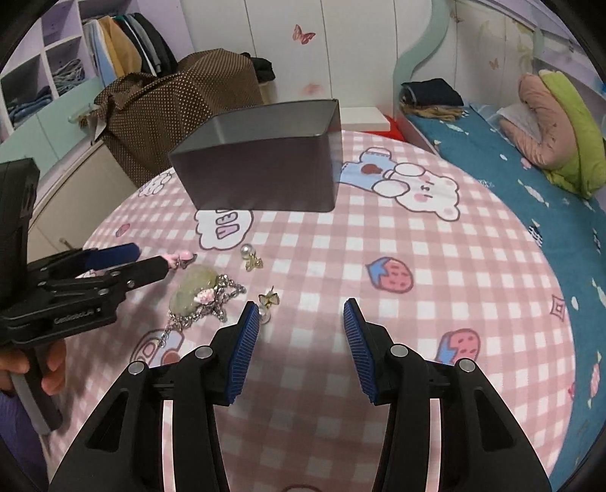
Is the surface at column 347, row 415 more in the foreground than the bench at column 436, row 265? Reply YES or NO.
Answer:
YES.
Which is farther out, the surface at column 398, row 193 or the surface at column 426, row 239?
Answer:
surface at column 398, row 193
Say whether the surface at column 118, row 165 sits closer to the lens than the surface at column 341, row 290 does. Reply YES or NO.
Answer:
NO.
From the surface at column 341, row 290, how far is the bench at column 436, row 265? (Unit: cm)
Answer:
7.0
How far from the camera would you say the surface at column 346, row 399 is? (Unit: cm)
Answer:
10.4
